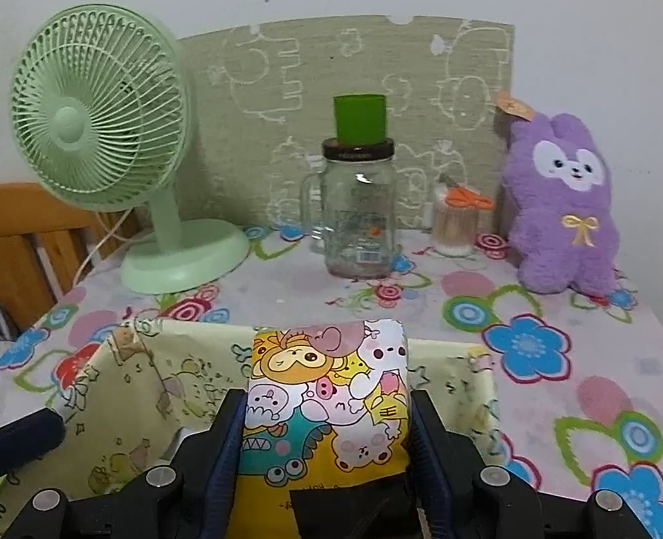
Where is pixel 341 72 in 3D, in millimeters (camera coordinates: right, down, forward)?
(13, -247, 453)

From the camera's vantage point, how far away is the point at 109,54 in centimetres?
26.0

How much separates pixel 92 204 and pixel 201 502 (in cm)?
38.3

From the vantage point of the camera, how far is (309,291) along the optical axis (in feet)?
1.34

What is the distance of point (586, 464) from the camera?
0.658 feet

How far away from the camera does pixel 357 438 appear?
0.319 ft

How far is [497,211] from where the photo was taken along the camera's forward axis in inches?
19.49

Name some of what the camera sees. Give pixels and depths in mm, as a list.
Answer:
- wooden chair (0, 238): 637 mm
- pale yellow paper-lined box (149, 373): 209 mm
- green desk fan (103, 143): 299 mm
- cartoon-print tissue pack (325, 405): 106 mm
- purple plush rabbit (568, 206): 359 mm
- cotton swab jar (454, 228): 439 mm

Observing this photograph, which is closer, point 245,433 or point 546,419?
point 245,433

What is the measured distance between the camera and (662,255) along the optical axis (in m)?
0.47

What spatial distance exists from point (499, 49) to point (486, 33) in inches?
0.97

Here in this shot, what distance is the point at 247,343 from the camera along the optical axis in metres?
0.19

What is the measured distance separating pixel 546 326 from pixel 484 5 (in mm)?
378

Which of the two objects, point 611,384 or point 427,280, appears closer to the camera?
point 611,384

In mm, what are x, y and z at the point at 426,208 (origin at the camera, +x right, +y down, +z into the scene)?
(128, -83, 521)

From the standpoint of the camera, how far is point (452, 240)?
450 mm

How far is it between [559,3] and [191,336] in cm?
53.8

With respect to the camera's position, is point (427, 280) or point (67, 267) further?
point (67, 267)
